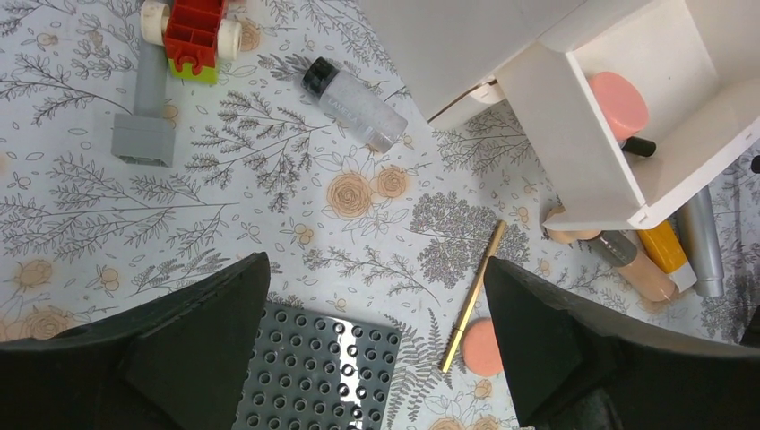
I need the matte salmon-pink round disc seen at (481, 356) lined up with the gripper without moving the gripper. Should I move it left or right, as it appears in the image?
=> left
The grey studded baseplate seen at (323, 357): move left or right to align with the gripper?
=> right
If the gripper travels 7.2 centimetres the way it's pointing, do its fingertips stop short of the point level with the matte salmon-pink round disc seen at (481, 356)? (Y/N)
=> N
